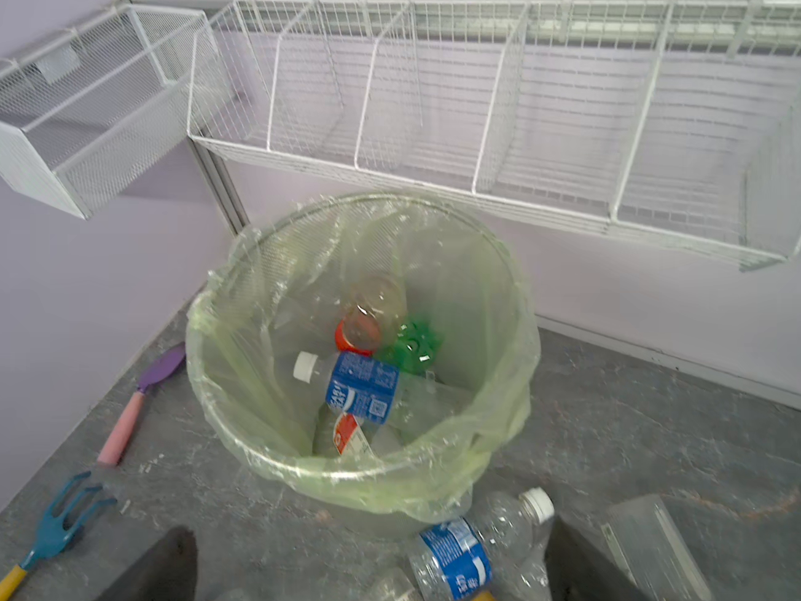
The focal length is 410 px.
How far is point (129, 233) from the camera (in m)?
0.678
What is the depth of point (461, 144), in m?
0.508
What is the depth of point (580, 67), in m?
0.397
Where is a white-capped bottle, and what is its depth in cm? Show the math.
Location: (476, 546)
Opposite edges: (416, 579), (552, 505)
Apparent span = sqrt((552 - 416)^2 + (579 - 505)^2) = 155 px
True span: about 16.1 cm
Depth = focal length * true span / apparent span = 410 * 16.1 / 155 = 42.6 cm
